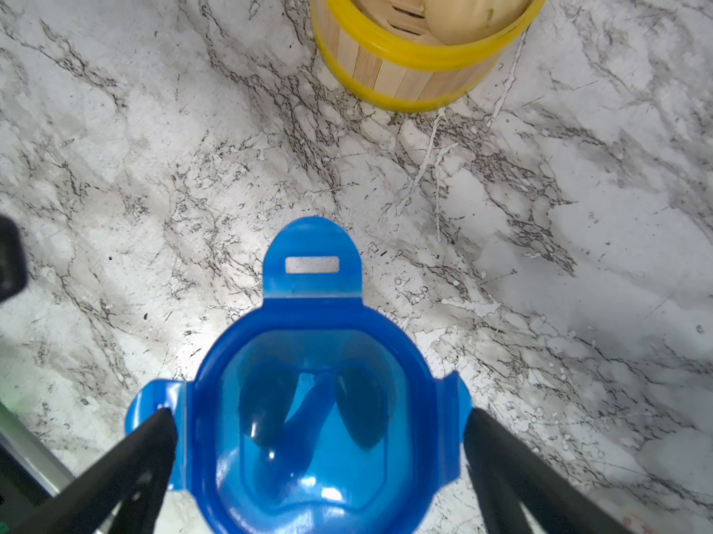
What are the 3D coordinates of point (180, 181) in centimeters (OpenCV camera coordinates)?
(-14.6, -6.6, 23.0)

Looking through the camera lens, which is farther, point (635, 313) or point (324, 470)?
point (635, 313)

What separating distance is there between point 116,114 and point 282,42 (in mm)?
150

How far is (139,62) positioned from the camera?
0.23 meters

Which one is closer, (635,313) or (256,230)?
(256,230)

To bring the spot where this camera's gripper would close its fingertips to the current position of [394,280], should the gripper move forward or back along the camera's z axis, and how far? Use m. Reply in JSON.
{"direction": "forward", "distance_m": 0.157}

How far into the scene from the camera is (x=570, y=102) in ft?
0.92

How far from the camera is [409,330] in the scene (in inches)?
9.99

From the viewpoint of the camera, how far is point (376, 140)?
0.833 ft

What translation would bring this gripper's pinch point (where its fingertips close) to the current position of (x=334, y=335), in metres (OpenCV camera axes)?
(0.003, -0.027, 0.004)

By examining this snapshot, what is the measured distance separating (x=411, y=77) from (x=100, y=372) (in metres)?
0.32

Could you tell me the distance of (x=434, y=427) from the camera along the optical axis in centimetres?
10.3

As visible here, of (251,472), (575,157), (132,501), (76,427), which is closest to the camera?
(132,501)

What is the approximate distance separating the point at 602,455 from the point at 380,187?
0.898 ft

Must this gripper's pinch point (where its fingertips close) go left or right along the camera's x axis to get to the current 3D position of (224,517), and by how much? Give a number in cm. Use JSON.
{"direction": "left", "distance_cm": 3.2}

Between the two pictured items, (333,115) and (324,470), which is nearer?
(324,470)

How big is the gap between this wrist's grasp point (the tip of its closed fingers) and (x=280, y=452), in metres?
0.02

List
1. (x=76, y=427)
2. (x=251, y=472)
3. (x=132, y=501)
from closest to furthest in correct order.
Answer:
(x=132, y=501) → (x=251, y=472) → (x=76, y=427)

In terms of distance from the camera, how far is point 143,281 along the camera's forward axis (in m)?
0.22

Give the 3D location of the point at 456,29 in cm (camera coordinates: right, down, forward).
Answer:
(6.8, -15.5, 21.4)

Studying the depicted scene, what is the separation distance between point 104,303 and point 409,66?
11.16 inches

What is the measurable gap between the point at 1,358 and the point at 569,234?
0.47 m

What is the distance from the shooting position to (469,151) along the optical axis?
265 millimetres

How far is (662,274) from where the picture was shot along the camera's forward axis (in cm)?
28.6

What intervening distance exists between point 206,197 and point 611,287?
0.35 metres

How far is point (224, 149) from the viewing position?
236mm

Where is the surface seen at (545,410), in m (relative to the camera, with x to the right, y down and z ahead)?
(0.152, 0.110, 0.269)
